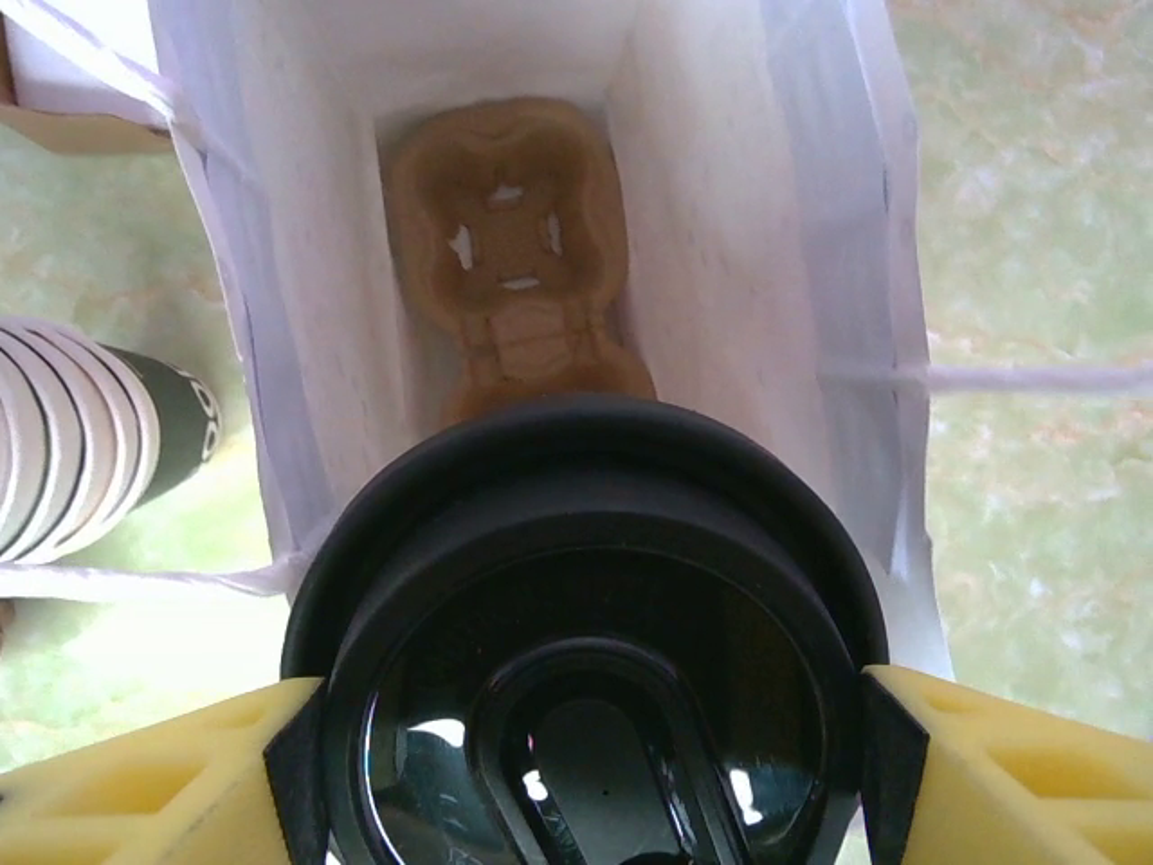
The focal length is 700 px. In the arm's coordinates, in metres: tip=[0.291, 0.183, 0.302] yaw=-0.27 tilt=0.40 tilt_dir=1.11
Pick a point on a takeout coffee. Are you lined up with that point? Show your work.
Takeout coffee: at (586, 667)
Where the gripper would land: (594, 708)
Offset right in the picture ≈ -0.002 m
Offset up in the picture ≈ 0.010 m
Picture right, in the arm's axes = (cos(yaw), sin(yaw)) = (cos(-0.27), sin(-0.27)) = (0.964, -0.267)
Picture up, in the arm's axes = (-sin(yaw), cos(yaw)) = (0.267, 0.964)
Move = offset right × picture right + offset up × picture up = -0.002 × (0.964, -0.267) + 0.010 × (0.267, 0.964) = (0.001, 0.010) m
Goal = tip + move = (0.291, 0.183) + (0.001, 0.010) = (0.292, 0.193) m
Distance to move = √(0.001² + 0.010²) = 0.010 m
Lined up (within 0.02 m)? 0.010 < 0.02, so yes
